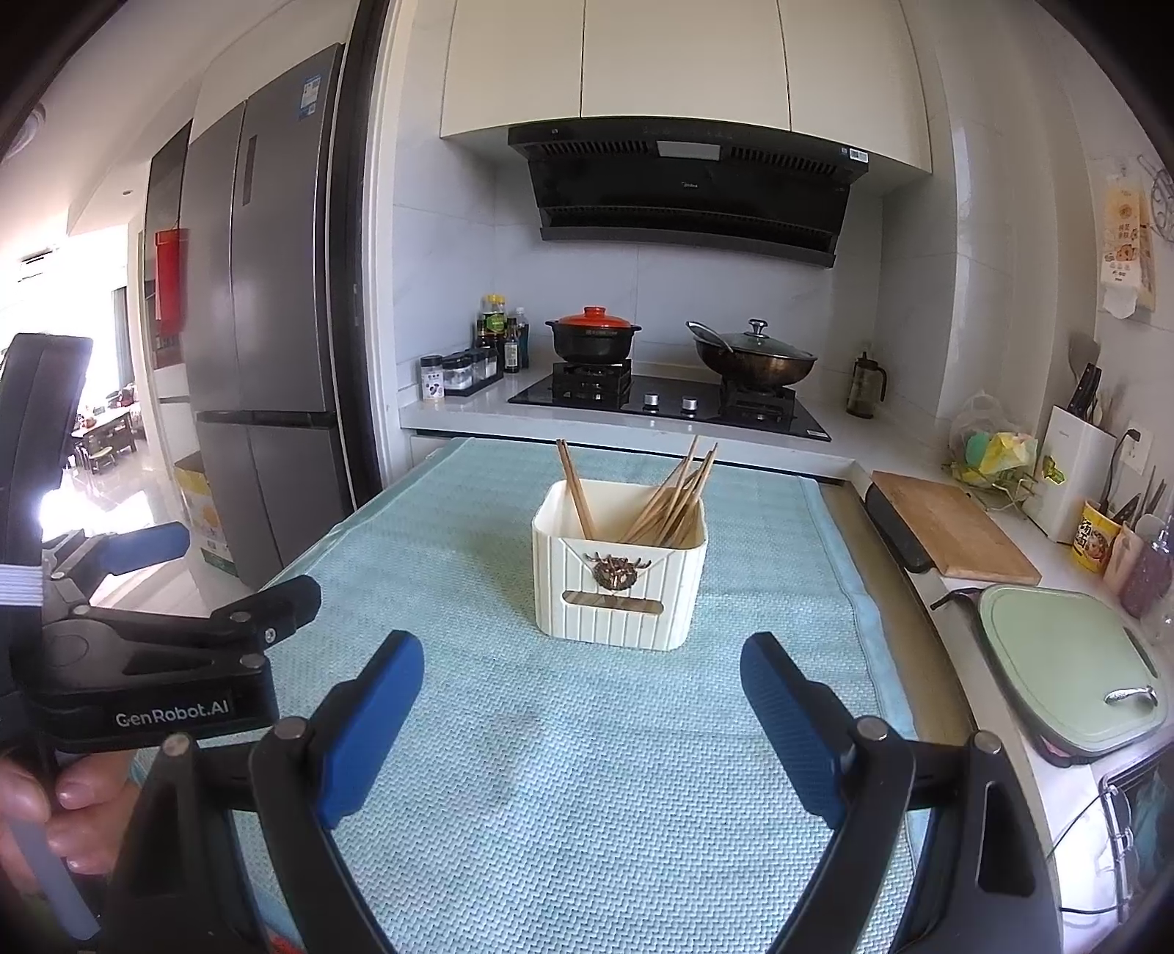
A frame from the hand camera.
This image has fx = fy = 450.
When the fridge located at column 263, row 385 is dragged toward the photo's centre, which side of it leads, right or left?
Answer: right
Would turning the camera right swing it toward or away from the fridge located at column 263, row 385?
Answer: away from
